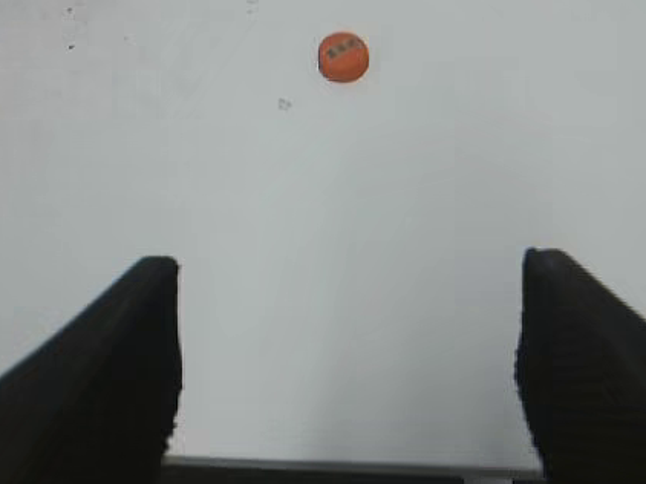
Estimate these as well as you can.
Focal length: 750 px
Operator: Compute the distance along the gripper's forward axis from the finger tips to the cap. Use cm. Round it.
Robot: Around 30cm to go.
